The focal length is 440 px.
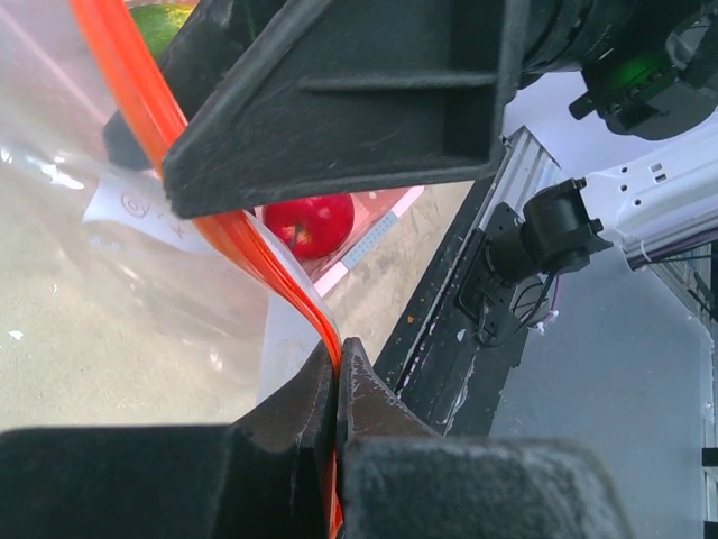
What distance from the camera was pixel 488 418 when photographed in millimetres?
460

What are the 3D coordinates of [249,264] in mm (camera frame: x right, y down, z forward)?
(-30, -2, 112)

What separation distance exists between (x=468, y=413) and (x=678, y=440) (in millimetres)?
431

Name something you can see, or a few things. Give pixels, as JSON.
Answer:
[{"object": "clear zip-top bag", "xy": [135, 291]}]

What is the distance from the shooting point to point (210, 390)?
332mm

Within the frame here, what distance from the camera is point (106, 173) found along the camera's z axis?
343mm

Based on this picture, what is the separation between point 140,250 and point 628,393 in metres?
0.650

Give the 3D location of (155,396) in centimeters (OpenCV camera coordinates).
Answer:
(-15.0, 8.8, 31.1)

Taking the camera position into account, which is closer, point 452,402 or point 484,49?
point 484,49

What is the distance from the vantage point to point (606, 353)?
2.056 feet

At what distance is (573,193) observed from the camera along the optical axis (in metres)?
0.441

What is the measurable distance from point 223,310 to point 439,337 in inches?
8.99

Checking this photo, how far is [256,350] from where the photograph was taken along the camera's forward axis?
362 millimetres

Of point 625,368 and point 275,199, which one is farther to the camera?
point 625,368

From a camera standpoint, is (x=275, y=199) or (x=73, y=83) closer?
(x=275, y=199)

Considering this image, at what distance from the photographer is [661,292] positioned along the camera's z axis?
793 millimetres

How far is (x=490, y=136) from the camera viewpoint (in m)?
0.111

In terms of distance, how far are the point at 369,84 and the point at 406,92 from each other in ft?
0.044
